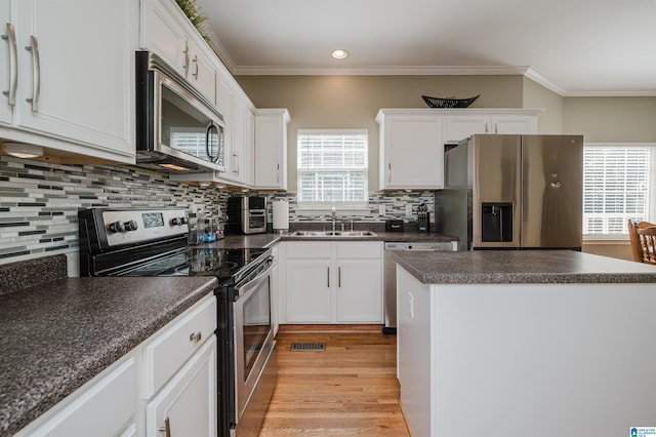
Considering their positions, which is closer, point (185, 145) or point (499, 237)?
point (185, 145)

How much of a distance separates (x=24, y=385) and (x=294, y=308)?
251 cm

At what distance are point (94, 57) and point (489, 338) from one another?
5.58 ft

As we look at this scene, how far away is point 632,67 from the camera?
131 inches

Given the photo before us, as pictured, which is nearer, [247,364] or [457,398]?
[457,398]

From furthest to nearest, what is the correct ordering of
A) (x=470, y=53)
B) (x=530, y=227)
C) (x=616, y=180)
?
(x=616, y=180) > (x=470, y=53) > (x=530, y=227)

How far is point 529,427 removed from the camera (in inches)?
47.0

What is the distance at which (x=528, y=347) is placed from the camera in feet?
3.91

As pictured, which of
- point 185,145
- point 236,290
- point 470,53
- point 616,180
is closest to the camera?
point 236,290

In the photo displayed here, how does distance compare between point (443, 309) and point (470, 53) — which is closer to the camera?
point (443, 309)

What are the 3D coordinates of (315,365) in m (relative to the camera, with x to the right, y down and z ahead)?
(-0.09, 1.08, 2.32)

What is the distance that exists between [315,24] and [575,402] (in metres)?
2.92

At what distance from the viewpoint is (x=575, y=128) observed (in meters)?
3.90

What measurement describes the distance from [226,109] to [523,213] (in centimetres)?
253

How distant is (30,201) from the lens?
114cm

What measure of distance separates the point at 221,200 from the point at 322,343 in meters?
1.67

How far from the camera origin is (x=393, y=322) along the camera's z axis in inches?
113

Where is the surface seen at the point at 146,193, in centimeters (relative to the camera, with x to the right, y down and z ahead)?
(-107, -15, 186)

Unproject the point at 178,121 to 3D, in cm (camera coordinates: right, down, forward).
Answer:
(-71, -46, 150)

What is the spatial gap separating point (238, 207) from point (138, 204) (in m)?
1.33

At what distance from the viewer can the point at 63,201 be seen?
1.28m

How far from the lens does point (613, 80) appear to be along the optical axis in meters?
3.64

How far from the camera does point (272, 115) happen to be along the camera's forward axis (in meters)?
3.20
